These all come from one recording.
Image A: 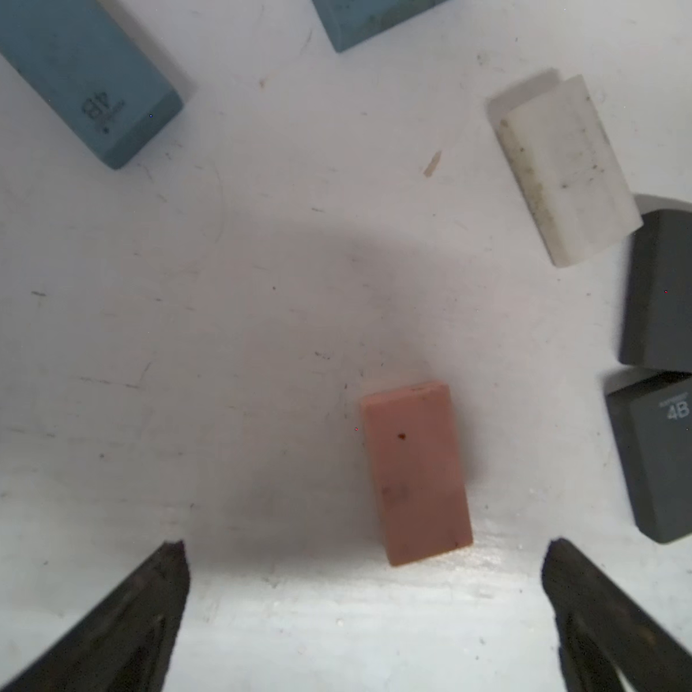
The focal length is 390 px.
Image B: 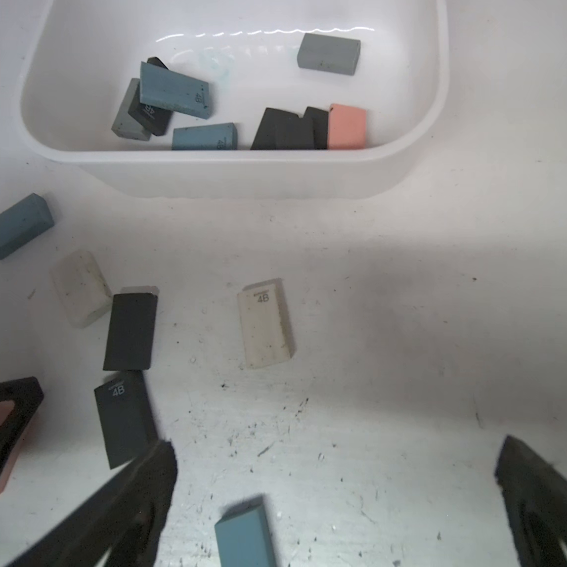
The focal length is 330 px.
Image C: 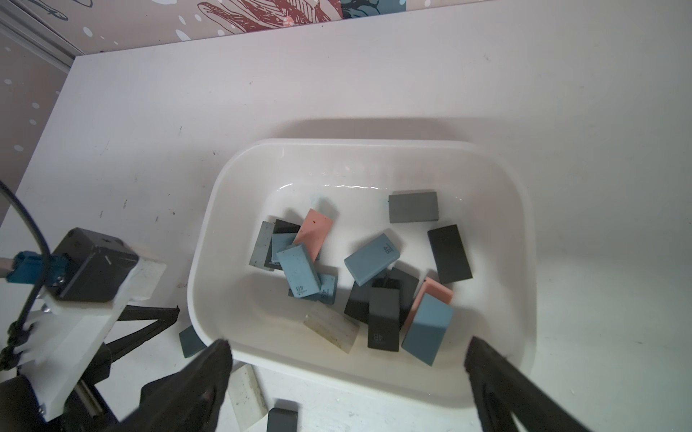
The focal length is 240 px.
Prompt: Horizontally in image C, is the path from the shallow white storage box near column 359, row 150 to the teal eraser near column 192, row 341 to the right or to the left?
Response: Left.

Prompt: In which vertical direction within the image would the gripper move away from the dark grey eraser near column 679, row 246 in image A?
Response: Down.

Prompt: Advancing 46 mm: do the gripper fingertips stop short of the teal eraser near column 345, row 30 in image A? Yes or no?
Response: Yes.

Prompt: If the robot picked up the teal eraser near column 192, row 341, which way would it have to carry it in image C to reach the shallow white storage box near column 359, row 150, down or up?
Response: Up.

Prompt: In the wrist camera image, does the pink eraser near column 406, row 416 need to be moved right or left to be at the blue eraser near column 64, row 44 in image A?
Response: Left.

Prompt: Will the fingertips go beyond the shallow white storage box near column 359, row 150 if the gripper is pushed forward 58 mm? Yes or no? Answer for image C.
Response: No.

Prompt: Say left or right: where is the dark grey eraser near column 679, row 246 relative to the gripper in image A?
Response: Right.

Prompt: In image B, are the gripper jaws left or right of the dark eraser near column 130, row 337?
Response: Right.

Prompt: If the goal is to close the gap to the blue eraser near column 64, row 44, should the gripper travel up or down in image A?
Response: Up.

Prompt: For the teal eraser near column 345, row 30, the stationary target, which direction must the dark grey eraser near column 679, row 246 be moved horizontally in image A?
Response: Left.

